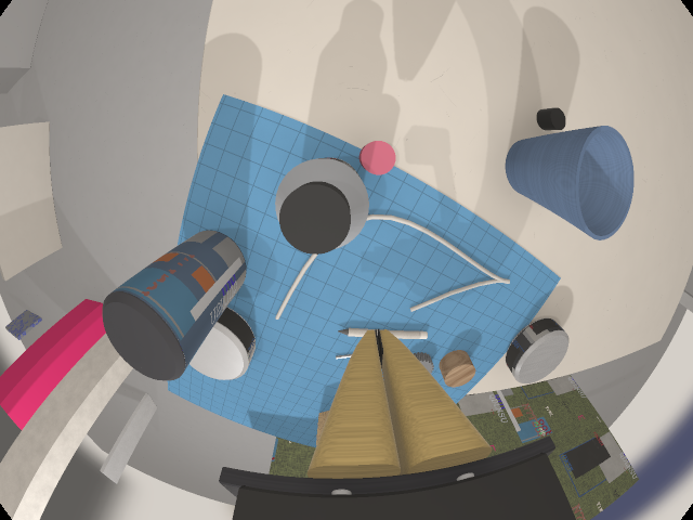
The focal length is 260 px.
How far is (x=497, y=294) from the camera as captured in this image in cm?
23.9

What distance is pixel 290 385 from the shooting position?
11.32 inches

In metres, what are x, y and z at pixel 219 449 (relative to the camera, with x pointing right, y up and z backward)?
(-1.065, -1.581, -1.627)

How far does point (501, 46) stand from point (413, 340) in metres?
0.301

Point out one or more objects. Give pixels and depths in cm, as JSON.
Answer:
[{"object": "cup", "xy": [558, 177], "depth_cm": 11.9}, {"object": "pen", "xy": [396, 333], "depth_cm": 24.8}, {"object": "cylinder", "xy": [377, 157], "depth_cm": 16.6}, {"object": "can", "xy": [173, 304], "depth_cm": 12.3}, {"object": "bottle", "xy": [322, 206], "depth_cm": 10.5}]

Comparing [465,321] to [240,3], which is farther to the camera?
[465,321]

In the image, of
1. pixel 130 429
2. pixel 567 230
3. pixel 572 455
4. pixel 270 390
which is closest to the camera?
pixel 567 230

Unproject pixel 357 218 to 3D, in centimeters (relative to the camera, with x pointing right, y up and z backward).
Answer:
(0.6, 2.1, -12.9)

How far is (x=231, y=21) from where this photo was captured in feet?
0.467

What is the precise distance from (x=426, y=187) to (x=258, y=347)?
0.230 metres

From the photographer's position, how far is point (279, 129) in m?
0.183

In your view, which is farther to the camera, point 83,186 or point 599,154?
point 83,186

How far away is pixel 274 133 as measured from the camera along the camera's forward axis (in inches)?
7.26

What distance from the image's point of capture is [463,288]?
0.232 metres

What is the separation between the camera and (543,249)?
0.726 feet

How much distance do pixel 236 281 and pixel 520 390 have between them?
0.910 m

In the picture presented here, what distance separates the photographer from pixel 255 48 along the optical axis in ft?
0.509

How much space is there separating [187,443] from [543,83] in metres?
2.844
